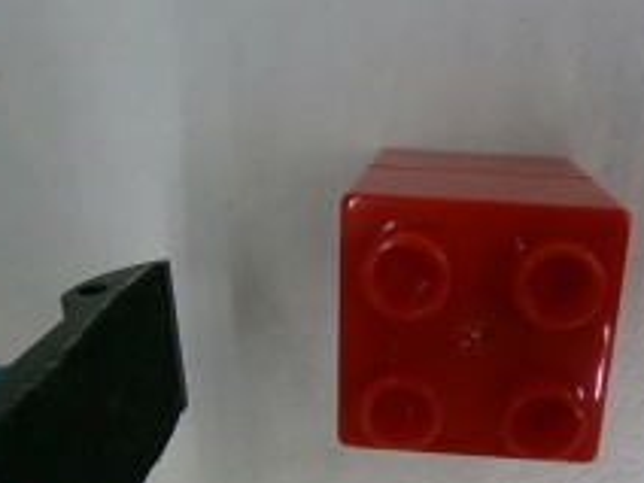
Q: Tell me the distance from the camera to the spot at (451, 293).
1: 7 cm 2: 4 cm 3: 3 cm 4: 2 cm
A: 1
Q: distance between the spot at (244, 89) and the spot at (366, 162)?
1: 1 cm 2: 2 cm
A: 2
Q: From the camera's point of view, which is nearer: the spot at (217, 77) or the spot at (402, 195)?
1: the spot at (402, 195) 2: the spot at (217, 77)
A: 1
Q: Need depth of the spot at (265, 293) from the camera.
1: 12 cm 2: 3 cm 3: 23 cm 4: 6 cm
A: 1
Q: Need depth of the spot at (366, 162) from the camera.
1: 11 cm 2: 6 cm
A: 1
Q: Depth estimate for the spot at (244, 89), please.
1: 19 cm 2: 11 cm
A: 2
